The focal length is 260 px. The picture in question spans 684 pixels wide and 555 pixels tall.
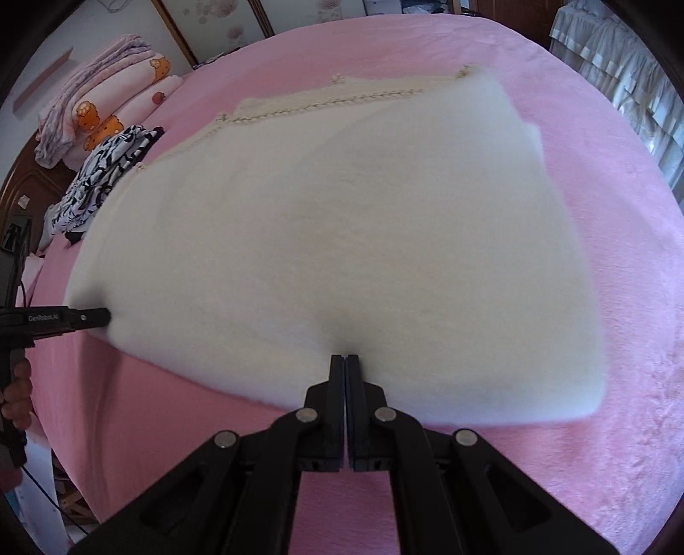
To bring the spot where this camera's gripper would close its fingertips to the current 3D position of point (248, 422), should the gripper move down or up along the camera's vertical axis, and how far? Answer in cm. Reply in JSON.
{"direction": "down", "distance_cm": 3.5}

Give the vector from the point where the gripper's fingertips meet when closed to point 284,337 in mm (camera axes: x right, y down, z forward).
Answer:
(-32, -14, 2)

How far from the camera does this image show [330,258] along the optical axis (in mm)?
136

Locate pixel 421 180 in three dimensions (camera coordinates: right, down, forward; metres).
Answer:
(0.046, -0.067, 0.140)

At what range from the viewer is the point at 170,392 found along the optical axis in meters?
0.146

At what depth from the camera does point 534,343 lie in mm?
100

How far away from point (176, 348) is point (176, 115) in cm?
70.7

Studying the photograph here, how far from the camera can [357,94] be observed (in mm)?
212

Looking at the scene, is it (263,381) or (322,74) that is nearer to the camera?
(263,381)

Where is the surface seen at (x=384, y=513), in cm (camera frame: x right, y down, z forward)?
(2.0, 10.7, 9.3)

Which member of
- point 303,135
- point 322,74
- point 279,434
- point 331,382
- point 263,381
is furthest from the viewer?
point 322,74

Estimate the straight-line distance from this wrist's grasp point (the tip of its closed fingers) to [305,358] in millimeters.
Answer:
21

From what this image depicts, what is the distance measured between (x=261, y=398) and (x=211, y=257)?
0.098m

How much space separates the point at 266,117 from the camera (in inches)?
8.78

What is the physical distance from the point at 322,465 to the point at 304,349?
6.8cm

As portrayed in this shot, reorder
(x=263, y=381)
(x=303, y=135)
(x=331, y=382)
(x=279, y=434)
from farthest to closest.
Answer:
(x=303, y=135), (x=263, y=381), (x=331, y=382), (x=279, y=434)

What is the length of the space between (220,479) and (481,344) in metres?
0.113

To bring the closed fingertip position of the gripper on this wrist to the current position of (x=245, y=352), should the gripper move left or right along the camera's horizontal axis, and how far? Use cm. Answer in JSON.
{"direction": "left", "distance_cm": 5.6}

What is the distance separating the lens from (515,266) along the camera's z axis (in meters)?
0.114

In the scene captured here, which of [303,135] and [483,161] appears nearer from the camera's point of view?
[483,161]

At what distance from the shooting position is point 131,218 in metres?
0.232

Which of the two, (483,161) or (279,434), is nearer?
(279,434)

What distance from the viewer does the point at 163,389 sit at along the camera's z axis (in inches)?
5.82

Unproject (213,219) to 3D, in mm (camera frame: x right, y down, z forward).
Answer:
(-97, -56, 173)

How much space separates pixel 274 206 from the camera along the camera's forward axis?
0.157 metres

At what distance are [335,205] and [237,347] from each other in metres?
0.098

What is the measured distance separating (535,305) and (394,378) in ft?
0.265
